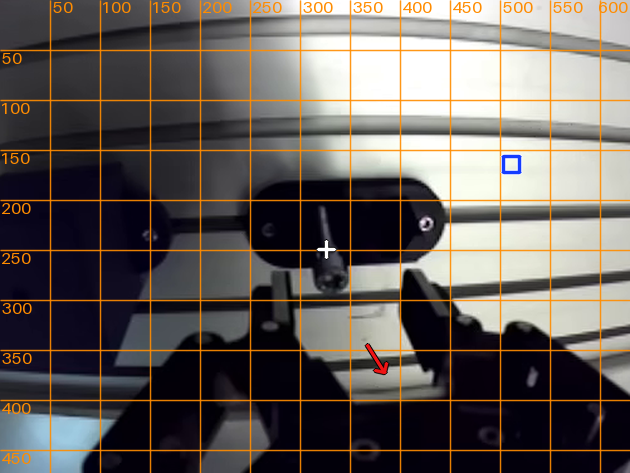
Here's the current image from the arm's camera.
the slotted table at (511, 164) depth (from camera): 252 mm.
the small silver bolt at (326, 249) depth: 219 mm.
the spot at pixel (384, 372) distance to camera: 305 mm.
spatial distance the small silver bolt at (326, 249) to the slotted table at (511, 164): 120 mm.
